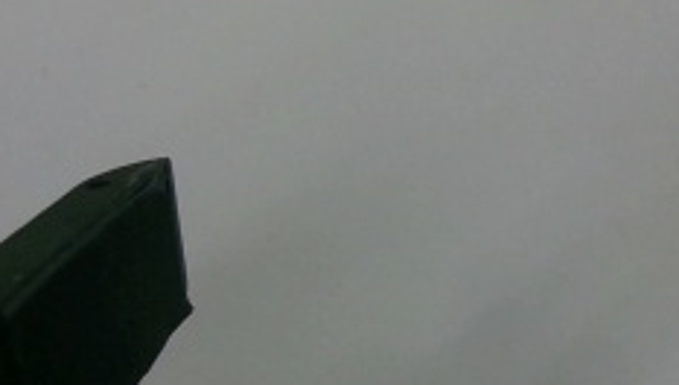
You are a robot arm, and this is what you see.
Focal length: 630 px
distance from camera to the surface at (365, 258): 21.2 cm.
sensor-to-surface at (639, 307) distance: 18.8 cm.
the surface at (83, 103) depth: 27.4 cm.
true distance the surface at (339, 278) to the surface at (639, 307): 9.5 cm.
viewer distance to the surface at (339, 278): 21.0 cm.
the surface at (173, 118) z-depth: 26.2 cm.
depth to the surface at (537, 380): 18.1 cm.
